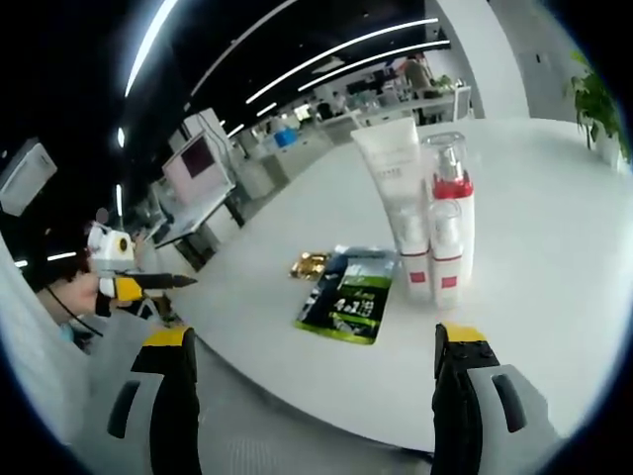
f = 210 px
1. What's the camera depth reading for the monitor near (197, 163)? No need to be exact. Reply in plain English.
It's 671 millimeters away.
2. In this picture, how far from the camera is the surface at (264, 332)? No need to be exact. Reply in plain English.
Estimated at 279 millimeters.
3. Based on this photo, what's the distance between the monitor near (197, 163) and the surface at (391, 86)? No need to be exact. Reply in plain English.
Estimated: 4291 millimeters.
